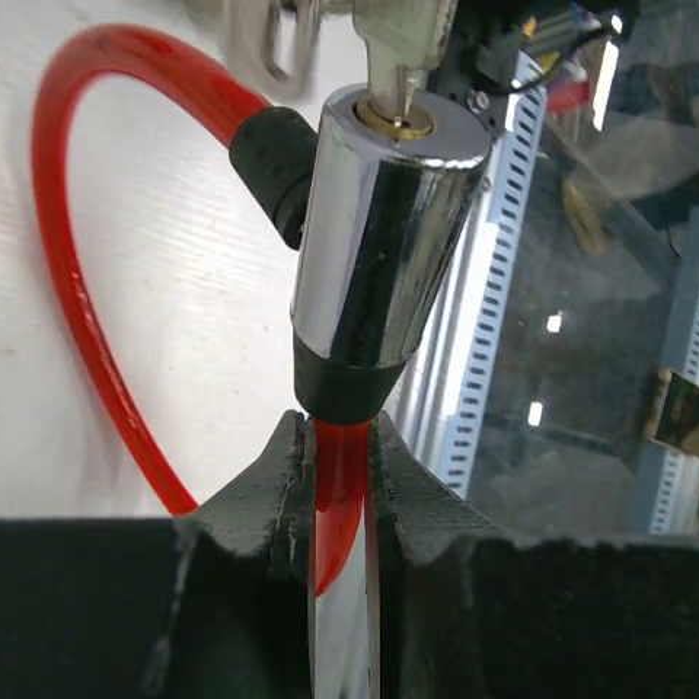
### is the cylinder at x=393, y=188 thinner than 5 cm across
yes

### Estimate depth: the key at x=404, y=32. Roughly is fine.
7 cm

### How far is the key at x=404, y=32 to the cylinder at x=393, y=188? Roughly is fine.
2 cm

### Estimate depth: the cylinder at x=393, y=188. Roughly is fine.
8 cm

